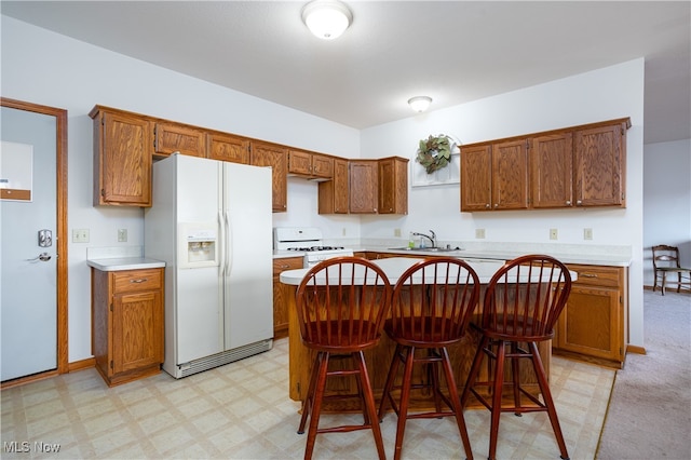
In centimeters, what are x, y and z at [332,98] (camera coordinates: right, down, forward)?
(-16, -156, 417)

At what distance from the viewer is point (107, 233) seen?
2990mm

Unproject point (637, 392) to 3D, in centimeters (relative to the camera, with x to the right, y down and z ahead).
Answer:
(202, 112, 243)

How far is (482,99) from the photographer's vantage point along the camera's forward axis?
4199 mm

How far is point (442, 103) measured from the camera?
14.2ft

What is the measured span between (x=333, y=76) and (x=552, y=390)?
10.8 feet

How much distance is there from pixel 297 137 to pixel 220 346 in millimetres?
2771

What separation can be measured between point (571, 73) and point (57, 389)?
17.0 ft

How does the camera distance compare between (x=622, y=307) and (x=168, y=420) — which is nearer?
(x=168, y=420)

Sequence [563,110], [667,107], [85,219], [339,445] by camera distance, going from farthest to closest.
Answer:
[667,107] → [563,110] → [85,219] → [339,445]

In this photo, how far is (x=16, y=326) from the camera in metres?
2.59

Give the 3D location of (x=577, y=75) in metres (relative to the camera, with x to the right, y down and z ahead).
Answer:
(2.33, -1.56, 3.53)

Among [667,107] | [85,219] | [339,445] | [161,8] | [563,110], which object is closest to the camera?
[339,445]

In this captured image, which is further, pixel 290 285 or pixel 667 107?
pixel 667 107

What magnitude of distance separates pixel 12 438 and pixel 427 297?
95.7 inches

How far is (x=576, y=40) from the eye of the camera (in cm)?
288

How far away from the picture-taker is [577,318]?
9.84 ft

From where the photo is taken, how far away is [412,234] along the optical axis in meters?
4.73

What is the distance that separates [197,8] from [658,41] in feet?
12.0

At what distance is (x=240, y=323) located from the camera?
10.00 feet

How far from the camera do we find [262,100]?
4.20m

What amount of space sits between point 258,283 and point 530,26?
3047 mm
